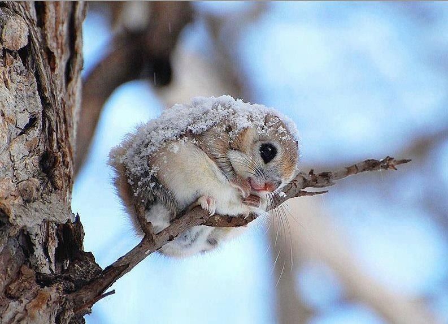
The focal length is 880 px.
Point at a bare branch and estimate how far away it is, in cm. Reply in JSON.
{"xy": [212, 221], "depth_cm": 47.5}
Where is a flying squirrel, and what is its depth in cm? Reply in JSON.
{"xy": [205, 167], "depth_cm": 51.5}
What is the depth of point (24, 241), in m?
0.442
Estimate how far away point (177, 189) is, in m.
0.500
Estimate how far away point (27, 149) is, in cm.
45.9
